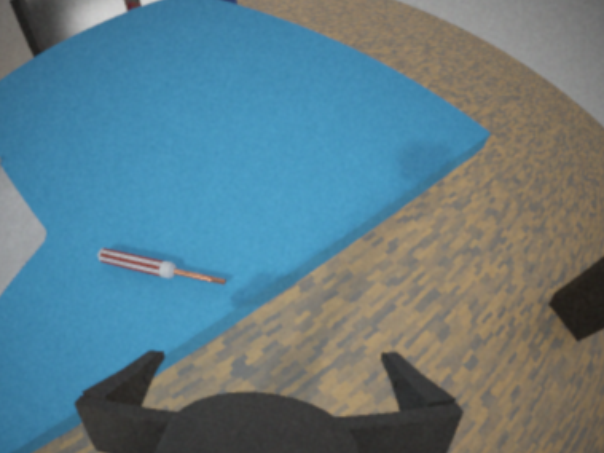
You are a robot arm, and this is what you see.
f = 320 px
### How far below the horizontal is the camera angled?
55 deg

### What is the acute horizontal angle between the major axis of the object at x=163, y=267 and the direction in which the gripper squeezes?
12 deg

